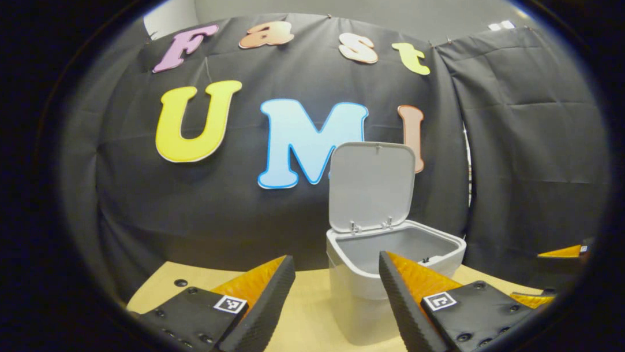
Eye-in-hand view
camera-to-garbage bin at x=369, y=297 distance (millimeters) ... 189
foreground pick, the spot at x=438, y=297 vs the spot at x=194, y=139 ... spot at x=438, y=297
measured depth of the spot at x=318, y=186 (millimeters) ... 651
